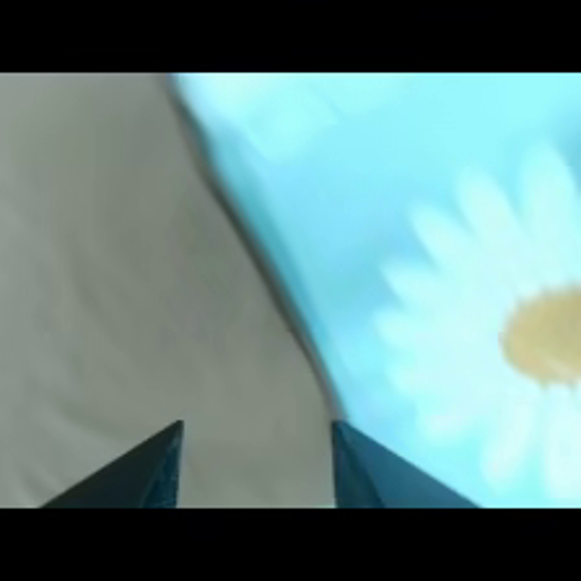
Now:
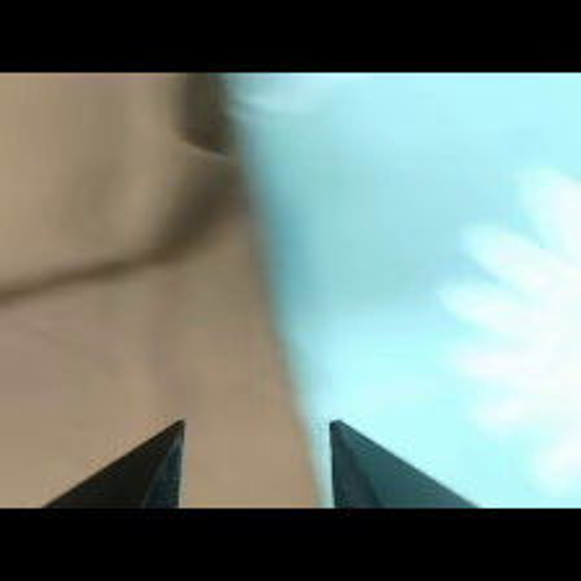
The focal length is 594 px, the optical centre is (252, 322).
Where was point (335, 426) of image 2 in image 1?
on the gripper
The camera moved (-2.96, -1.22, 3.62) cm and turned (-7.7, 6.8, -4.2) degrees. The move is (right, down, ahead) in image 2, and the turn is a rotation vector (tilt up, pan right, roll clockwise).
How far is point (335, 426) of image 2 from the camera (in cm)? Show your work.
In image 1: it moves with the camera, so can't triangulate
Depth by eye ≈ 19.0 cm
